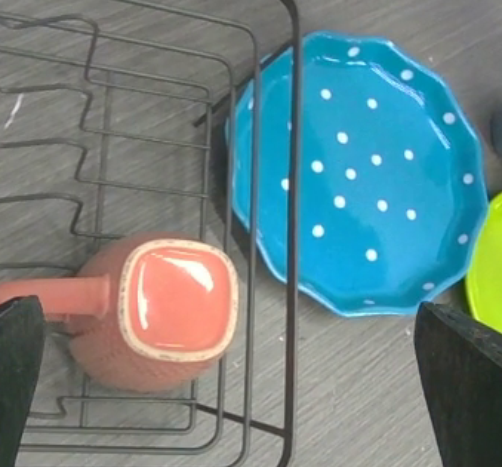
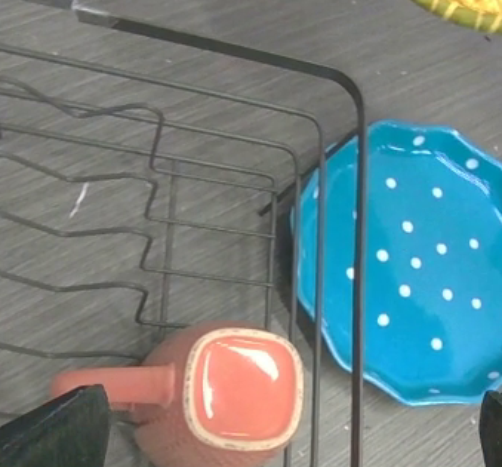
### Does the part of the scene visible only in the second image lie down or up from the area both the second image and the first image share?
up

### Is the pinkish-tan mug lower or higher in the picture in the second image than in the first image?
lower

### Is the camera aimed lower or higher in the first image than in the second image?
lower

